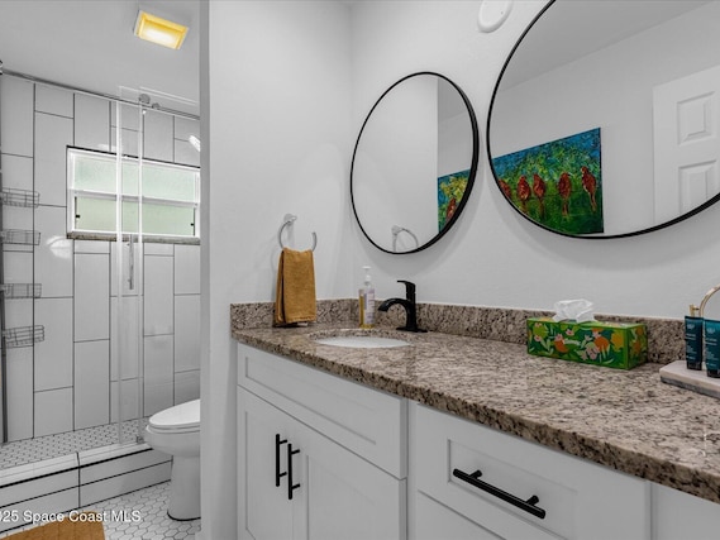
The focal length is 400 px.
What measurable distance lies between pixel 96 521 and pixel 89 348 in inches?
50.4

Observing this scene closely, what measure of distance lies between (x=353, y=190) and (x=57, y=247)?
2.13 meters

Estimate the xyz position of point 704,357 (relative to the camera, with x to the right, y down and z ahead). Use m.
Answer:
(0.67, 0.17, 0.75)

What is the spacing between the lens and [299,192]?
1.74 metres

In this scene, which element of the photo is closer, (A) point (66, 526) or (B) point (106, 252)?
(A) point (66, 526)

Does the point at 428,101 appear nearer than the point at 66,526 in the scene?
Yes

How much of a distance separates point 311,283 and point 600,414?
1.22 m

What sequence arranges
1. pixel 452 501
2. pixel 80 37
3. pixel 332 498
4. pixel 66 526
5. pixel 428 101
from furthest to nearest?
pixel 80 37
pixel 66 526
pixel 428 101
pixel 332 498
pixel 452 501

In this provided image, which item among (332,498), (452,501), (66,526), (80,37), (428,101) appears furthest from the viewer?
(80,37)

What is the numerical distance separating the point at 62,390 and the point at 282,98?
2.44 m

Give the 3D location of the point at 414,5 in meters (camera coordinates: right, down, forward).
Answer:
(0.22, -1.06, 1.58)

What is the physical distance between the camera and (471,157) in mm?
1354

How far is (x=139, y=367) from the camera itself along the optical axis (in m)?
2.53

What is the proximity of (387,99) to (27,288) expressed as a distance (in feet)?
8.27

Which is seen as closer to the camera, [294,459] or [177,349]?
[294,459]

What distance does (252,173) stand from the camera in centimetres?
161

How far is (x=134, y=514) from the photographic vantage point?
1.97m

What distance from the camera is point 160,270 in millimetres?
2885

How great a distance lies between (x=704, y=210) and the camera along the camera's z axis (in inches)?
34.0

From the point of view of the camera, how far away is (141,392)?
8.62ft

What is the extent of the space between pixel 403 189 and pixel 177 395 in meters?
2.17

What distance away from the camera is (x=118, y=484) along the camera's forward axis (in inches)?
84.5

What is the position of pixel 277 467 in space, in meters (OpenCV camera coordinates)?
(-0.23, 0.56, 1.14)
